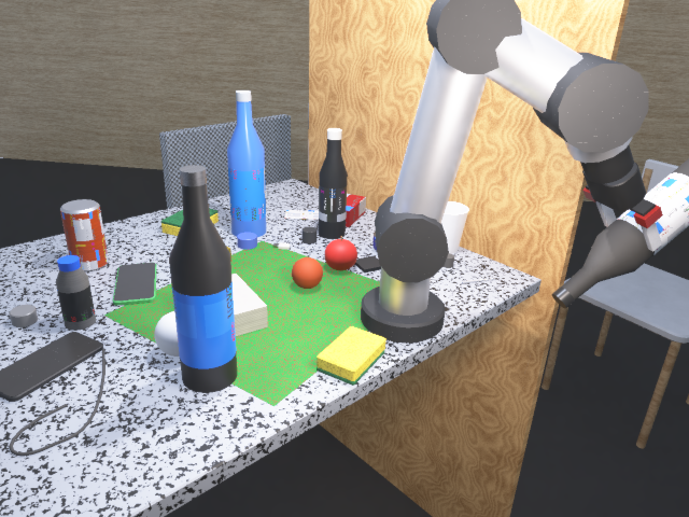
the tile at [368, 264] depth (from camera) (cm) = 112.1
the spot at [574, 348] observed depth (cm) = 247.5
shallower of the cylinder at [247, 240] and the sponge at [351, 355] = sponge
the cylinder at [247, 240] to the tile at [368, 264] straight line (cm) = 25.6
